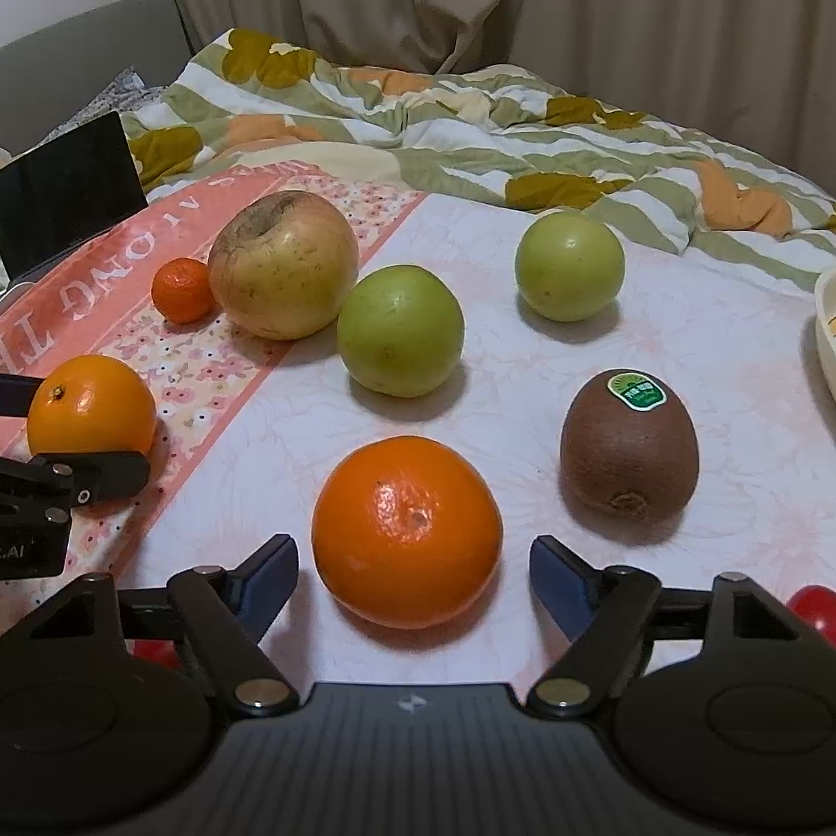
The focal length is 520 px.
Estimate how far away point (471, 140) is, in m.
0.774
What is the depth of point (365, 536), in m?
0.138
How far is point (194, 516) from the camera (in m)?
0.186
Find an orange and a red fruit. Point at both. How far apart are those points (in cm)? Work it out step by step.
Orange: at (404, 522), depth ≈ 13.8 cm
Red fruit: at (817, 606), depth ≈ 12.7 cm
Difference across the image ≈ 14.6 cm
Depth difference = 13.8 - 12.7 = 1.1 cm
Distance = √(difference across the image² + depth difference²) = √(14.6² + 1.1²) = 14.6 cm
